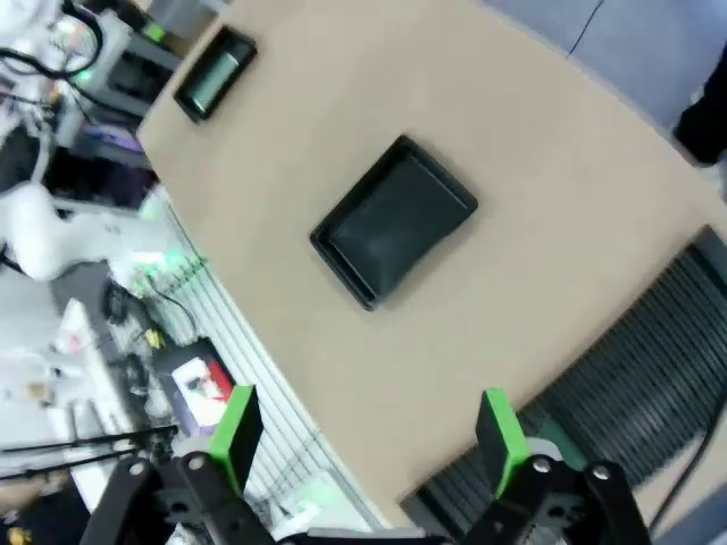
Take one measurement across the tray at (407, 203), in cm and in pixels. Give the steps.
Actual span ≈ 12.4 cm
Edge pixels: (353, 186), (422, 254)
Span in the image = √((422 − 353)² + (254 − 186)²) = 97 px
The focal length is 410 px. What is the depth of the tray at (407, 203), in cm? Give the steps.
Depth = focal length × actual span ÷ span in the image = 410 × 12.4 ÷ 97 = 52.4 cm
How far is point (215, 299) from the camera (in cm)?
85.1
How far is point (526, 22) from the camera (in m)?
1.23
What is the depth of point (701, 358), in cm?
32.9
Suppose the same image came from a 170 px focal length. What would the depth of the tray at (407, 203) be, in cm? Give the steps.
Depth = focal length × actual span ÷ span in the image = 170 × 12.4 ÷ 97 = 21.7 cm
